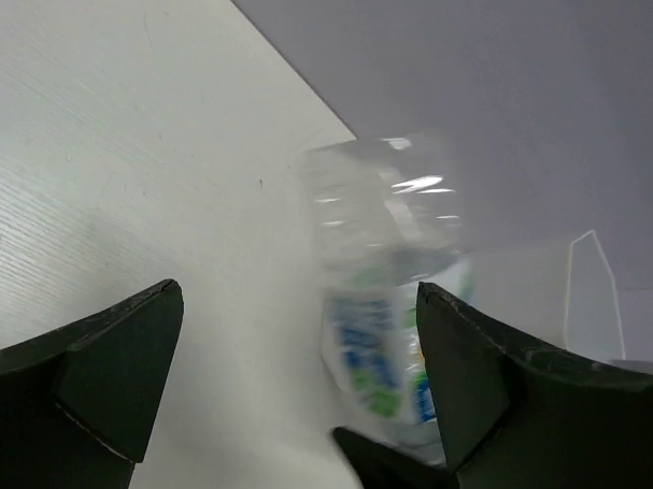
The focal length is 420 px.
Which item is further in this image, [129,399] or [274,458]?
[274,458]

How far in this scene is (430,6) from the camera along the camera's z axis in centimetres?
42.9

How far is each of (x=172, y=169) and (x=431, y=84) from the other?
320mm

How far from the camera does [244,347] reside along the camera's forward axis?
448 mm

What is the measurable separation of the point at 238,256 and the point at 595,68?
0.422m

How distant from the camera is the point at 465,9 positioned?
422 mm

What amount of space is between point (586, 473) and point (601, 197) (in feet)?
2.137

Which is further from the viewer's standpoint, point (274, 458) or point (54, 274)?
point (274, 458)

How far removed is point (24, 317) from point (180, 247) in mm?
140

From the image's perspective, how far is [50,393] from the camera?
0.245ft

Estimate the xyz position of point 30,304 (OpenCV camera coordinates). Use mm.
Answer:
(-224, 46, 310)

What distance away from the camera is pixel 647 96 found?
45.4cm

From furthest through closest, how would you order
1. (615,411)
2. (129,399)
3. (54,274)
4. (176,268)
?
(176,268) → (54,274) → (129,399) → (615,411)

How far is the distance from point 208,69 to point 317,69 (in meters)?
0.151

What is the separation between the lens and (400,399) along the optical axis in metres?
0.213

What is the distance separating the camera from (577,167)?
0.567 metres

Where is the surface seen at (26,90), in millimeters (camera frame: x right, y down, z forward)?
(-236, -121, 321)

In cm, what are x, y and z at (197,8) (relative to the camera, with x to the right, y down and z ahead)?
(-13.8, -25.4, 44.4)

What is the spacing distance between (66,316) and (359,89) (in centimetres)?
42.2

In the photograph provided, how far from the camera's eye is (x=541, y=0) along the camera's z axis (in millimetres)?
398

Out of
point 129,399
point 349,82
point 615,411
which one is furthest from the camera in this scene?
point 349,82

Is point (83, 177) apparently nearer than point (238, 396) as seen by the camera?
Yes

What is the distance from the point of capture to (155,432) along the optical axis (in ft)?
1.213
